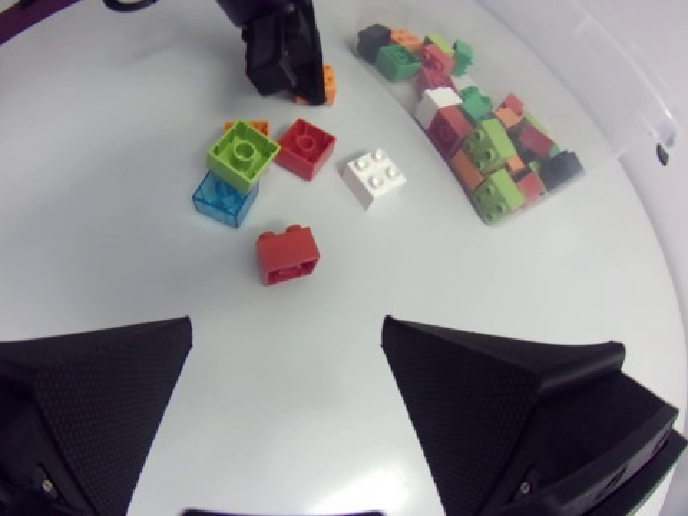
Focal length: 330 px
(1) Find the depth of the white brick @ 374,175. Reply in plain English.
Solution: 218 millimeters from the camera.
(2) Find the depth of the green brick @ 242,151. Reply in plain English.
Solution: 181 millimeters from the camera.
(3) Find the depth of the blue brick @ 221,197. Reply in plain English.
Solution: 187 millimeters from the camera.
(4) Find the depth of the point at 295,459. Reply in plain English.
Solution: 166 millimeters from the camera.
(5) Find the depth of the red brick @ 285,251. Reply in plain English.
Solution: 174 millimeters from the camera.
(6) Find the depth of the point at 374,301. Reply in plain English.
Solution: 209 millimeters from the camera.
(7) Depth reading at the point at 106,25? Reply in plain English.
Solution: It's roughly 247 millimeters from the lens.
